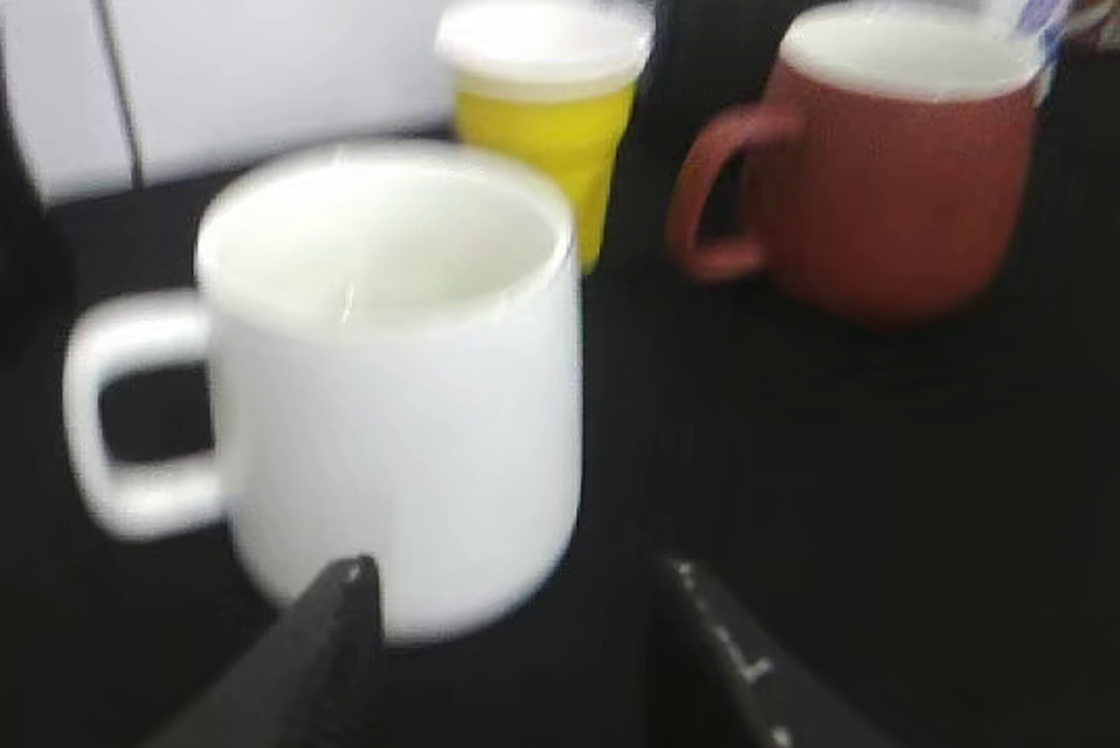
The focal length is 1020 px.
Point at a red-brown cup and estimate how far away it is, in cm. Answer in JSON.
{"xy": [887, 140], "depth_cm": 30.6}
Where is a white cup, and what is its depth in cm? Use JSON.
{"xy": [434, 330], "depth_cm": 20.1}
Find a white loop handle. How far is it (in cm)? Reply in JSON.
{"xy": [123, 338], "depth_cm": 21.4}
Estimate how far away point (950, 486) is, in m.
0.268
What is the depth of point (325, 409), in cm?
20.3
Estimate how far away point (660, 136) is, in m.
0.458
